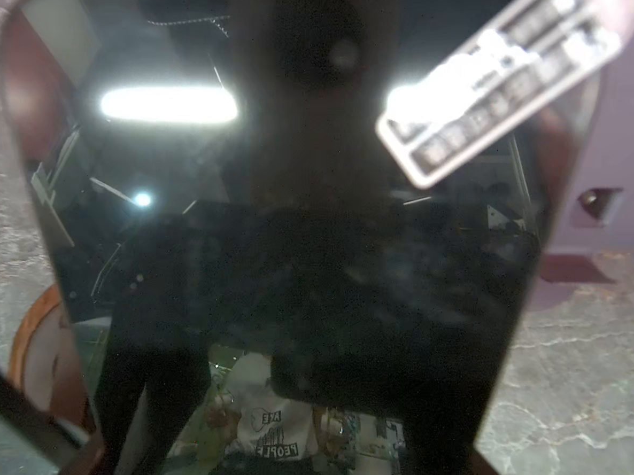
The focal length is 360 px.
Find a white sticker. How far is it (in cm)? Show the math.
Position in the image: (512, 77)
Endpoints: (489, 20), (554, 100)
Size in the image = sqrt((554 - 489)^2 + (100 - 20)^2) = 103 px
True size ≈ 1.1 cm
Distance from the camera = focal length * true size / size in the image = 360 * 1.1 / 103 = 3.8 cm
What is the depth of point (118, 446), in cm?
7.4
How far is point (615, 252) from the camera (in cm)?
12.4
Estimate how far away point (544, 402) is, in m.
0.17
